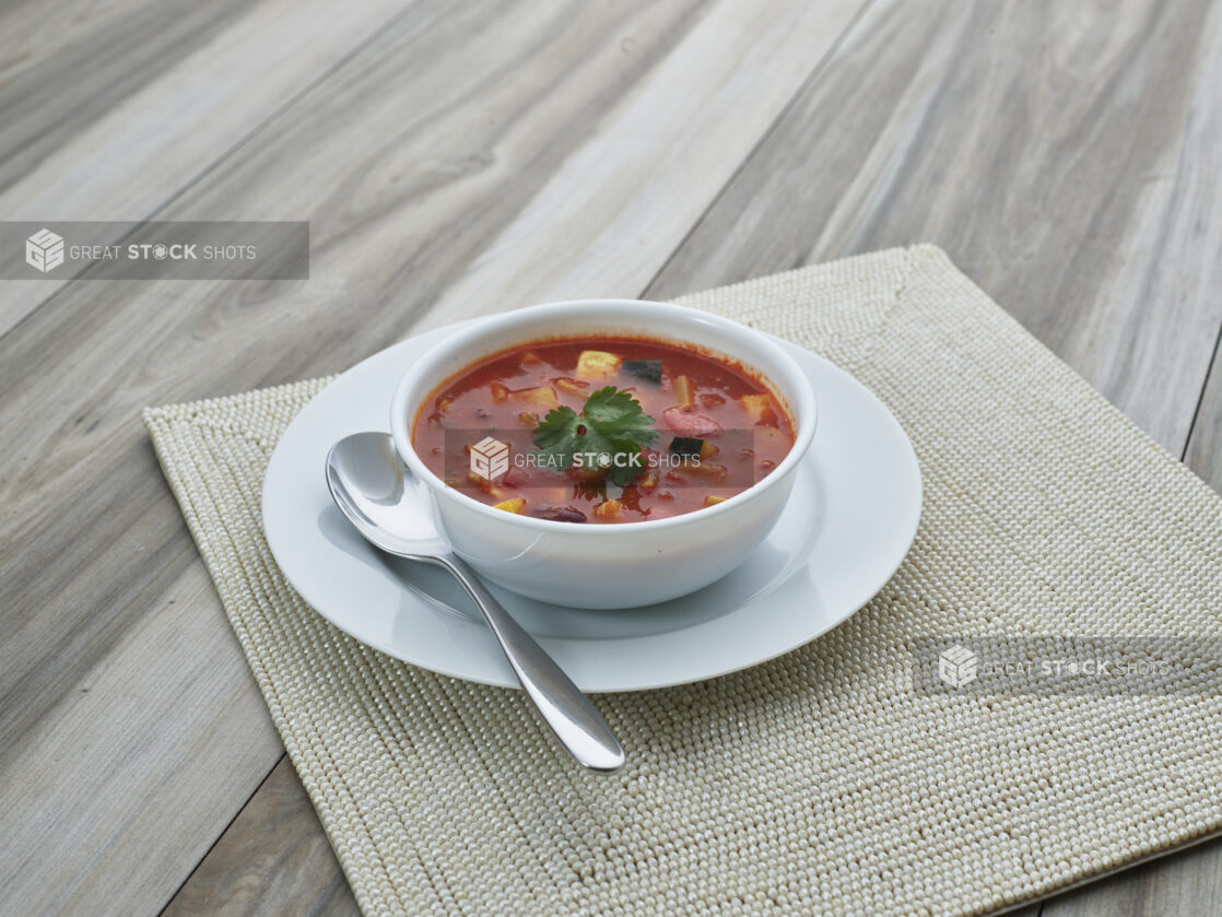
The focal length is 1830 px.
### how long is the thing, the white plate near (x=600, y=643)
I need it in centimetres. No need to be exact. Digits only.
24

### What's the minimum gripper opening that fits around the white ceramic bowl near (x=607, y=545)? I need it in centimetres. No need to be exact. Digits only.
14

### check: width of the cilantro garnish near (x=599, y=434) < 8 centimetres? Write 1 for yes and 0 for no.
1

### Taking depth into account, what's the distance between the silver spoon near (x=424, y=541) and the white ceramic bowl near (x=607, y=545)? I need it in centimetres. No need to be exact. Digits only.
9

